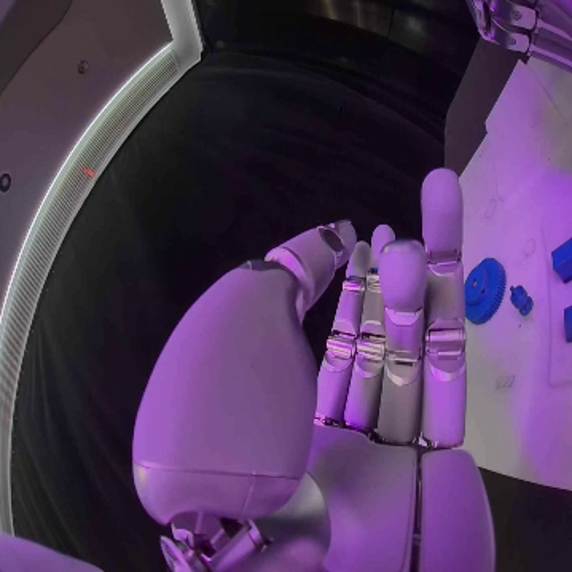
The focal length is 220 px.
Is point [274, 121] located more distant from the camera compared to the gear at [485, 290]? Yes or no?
Yes
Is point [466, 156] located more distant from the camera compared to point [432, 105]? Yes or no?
No
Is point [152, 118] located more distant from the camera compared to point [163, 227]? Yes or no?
Yes
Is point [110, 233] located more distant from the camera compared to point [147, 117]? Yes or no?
No
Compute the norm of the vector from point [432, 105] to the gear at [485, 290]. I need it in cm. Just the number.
117.1
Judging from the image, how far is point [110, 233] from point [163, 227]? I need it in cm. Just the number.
32.3
